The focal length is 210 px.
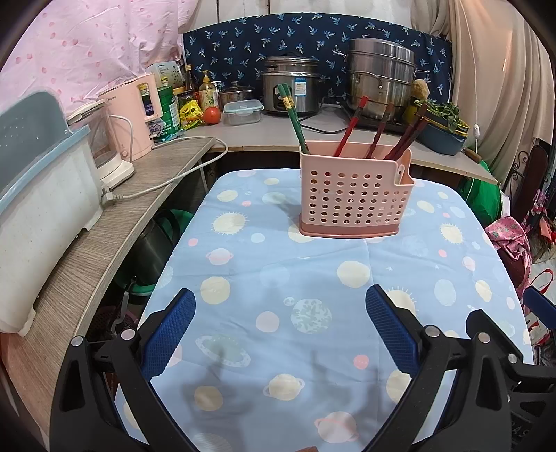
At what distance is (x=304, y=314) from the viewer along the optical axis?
25.8cm

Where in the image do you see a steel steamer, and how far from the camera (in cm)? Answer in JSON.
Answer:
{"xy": [381, 82], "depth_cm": 55.0}

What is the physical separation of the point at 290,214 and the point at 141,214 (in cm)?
27.8

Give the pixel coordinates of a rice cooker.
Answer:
(294, 89)

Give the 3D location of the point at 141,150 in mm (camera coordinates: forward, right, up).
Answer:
(516, -412, 225)

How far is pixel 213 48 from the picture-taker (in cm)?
80.2

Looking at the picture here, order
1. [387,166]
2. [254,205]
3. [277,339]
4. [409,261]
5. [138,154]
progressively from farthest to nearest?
[138,154] > [254,205] > [409,261] > [387,166] > [277,339]

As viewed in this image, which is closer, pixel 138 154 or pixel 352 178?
pixel 352 178

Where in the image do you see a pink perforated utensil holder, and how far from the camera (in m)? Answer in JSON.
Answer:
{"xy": [354, 195], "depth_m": 0.298}

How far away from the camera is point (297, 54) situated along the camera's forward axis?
80.5cm

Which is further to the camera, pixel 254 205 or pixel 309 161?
pixel 254 205

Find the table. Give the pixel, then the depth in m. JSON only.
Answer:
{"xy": [313, 278], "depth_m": 0.297}

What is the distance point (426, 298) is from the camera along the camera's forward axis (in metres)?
0.248

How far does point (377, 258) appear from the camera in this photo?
312 mm

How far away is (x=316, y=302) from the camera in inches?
10.61

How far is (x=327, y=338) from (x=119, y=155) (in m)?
0.620

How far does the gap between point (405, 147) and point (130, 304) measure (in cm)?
67.7

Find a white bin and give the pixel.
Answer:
[38, 195]

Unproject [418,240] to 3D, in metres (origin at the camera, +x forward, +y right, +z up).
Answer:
(0.332, 0.256, -0.028)

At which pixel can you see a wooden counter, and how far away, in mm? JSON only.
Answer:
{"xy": [104, 229], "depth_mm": 293}

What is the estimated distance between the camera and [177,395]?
172mm

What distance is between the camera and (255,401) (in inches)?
6.95

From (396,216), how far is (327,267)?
15.1cm
